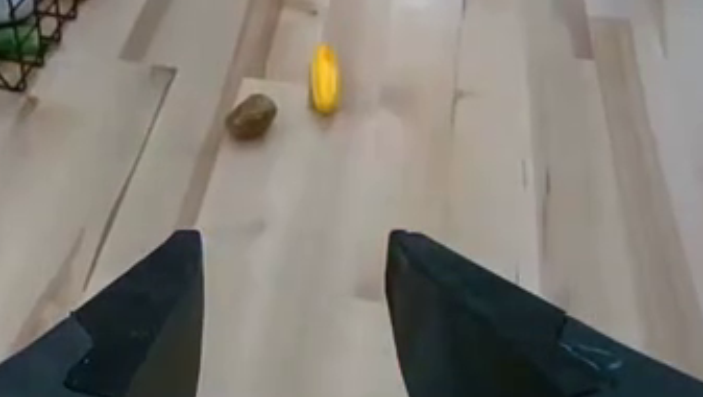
Input: am i right that the point at x=591, y=368 is further from camera than the point at x=207, y=134
Output: no
Input: am i right that the point at x=564, y=30 is further from camera than the point at x=324, y=312
Output: yes
Input: am i right that the point at x=184, y=291 is further from camera than the point at x=578, y=255
Output: no
Input: Tell me how far into the scene the point at x=209, y=228 sits, measured from the camera. (Unit: centimetres) A rough figure will do.
Output: ~36 cm
Input: Now find how far the point at x=184, y=291 is from the point at x=207, y=134. (Unit: centimetres) A rough figure will do.
Output: ~32 cm
